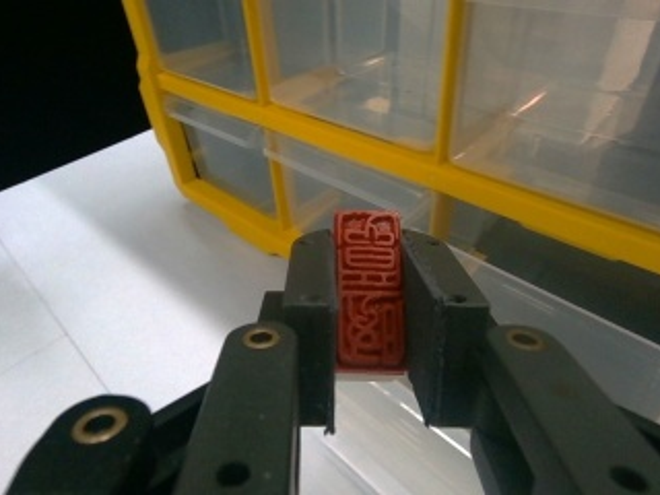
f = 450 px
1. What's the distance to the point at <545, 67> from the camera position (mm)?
160 mm
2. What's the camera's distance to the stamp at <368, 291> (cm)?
9.6 cm
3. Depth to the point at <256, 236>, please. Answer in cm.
34.4 cm
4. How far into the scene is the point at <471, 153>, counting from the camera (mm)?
192 mm
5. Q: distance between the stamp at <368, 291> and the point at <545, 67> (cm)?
12.0 cm
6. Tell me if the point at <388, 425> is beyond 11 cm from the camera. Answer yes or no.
yes
